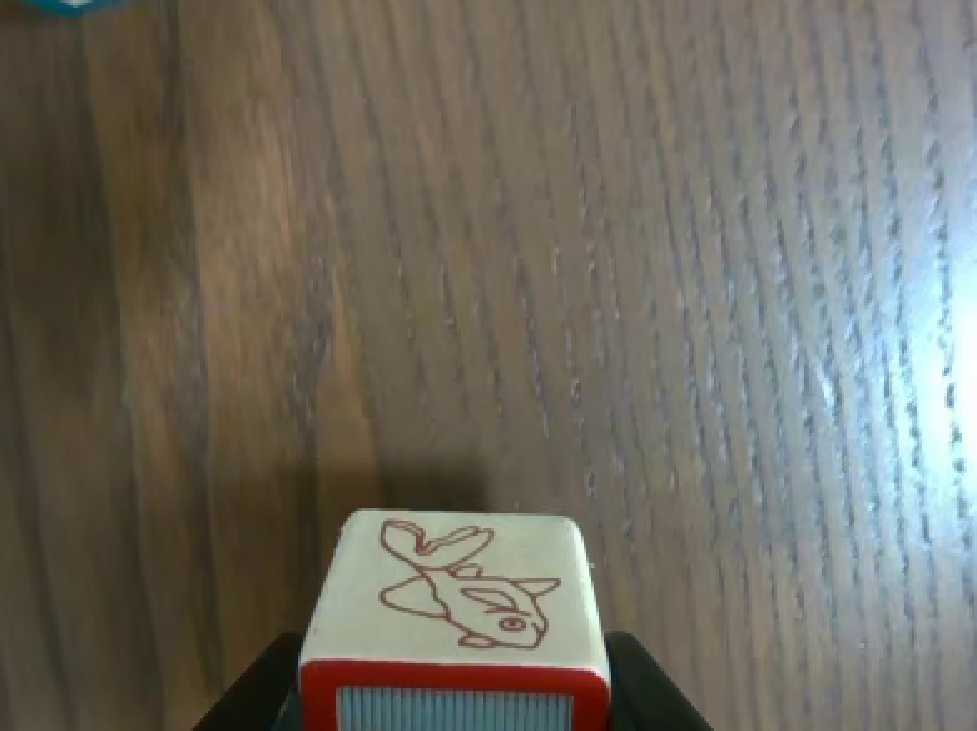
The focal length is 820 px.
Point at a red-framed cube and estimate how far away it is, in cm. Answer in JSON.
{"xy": [454, 659], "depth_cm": 7.5}
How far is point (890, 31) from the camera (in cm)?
10.5
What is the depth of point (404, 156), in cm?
11.6
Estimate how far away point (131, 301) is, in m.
0.126
